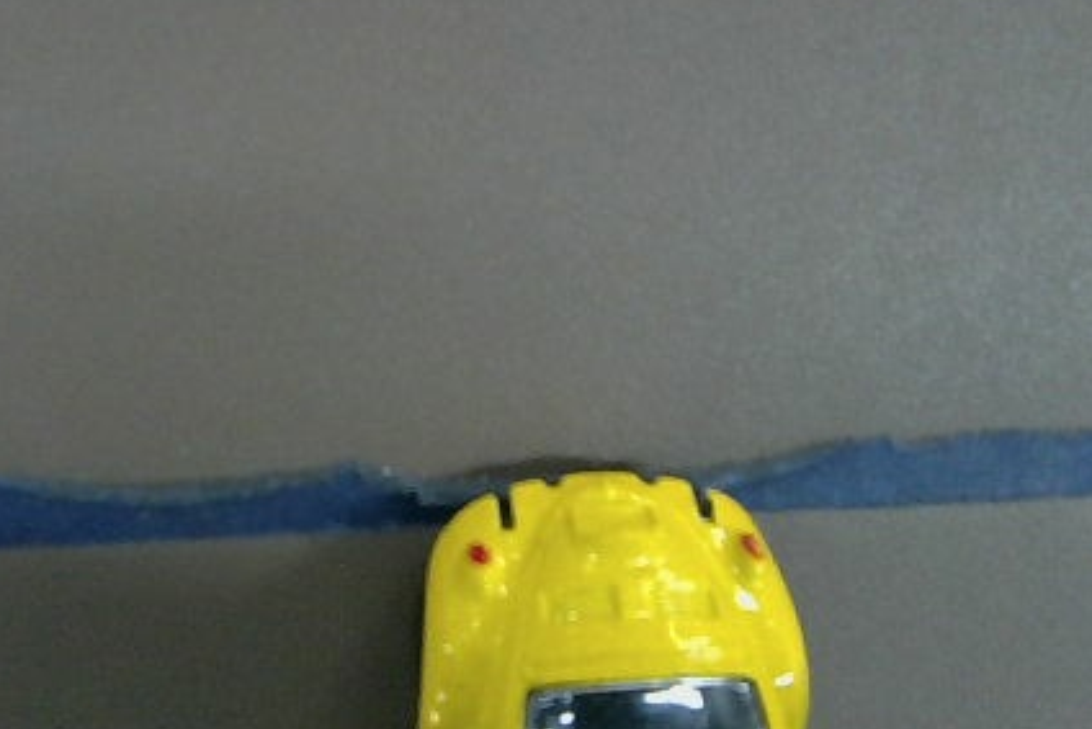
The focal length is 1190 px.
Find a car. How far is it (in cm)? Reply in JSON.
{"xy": [614, 647], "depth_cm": 13.0}
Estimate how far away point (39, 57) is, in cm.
14.0
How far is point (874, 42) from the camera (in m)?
0.155
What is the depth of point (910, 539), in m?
0.164
